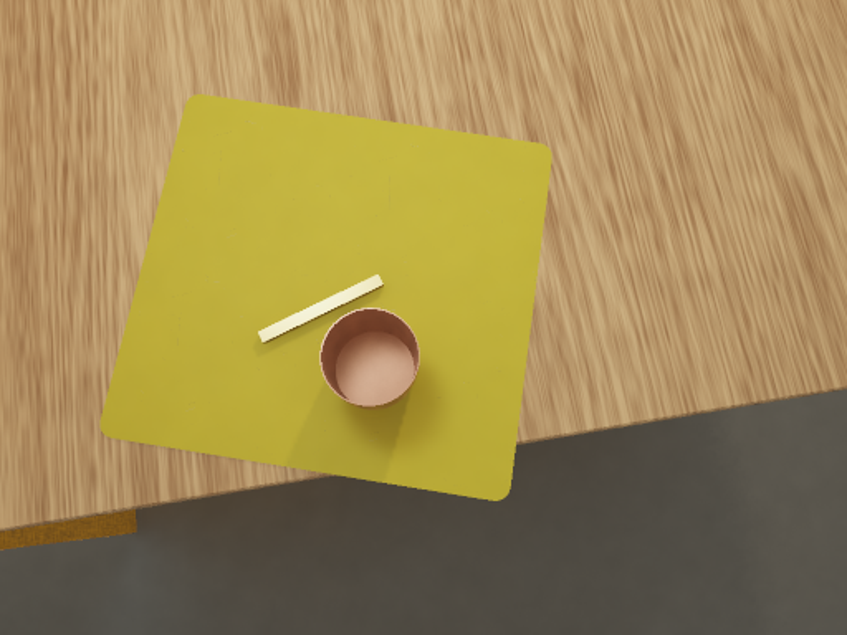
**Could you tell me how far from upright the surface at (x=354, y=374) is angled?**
90 degrees

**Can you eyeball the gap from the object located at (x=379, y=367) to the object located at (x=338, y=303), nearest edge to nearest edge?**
3 centimeters

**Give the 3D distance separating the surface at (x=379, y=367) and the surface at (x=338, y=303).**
8 centimeters

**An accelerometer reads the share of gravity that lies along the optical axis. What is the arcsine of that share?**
76 degrees

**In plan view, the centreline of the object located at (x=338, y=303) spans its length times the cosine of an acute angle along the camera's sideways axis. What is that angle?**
27 degrees

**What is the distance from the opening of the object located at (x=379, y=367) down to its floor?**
7 centimeters

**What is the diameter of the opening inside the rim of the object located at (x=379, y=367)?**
9 centimeters

